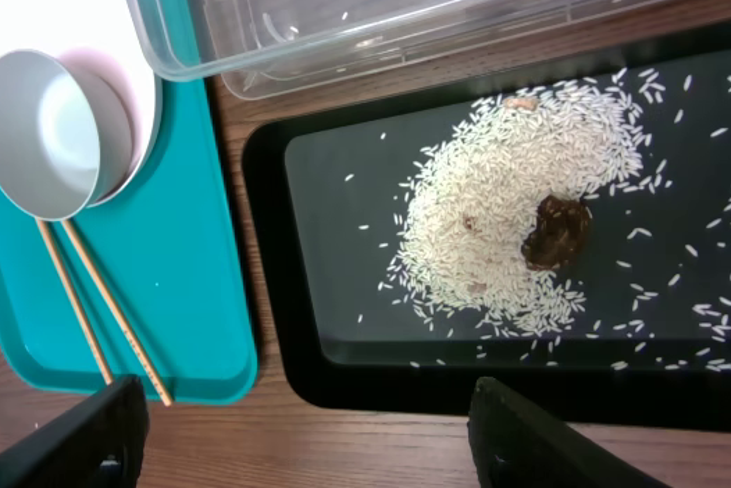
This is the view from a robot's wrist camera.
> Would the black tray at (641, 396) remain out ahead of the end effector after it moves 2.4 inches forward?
Yes.
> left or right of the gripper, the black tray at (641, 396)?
I'm going with right.
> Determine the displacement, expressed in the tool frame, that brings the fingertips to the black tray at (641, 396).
It's 7.4 inches to the right, 4.5 inches down and 4.7 inches forward.
